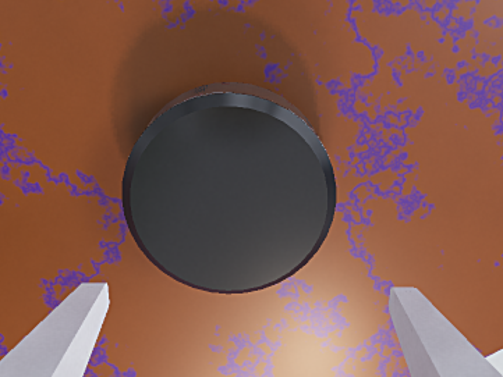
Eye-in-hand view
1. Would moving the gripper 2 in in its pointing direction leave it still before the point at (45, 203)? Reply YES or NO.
YES.
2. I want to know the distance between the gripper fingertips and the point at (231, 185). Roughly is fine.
approx 3 in
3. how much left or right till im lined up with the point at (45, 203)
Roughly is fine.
Close to 4 in left.
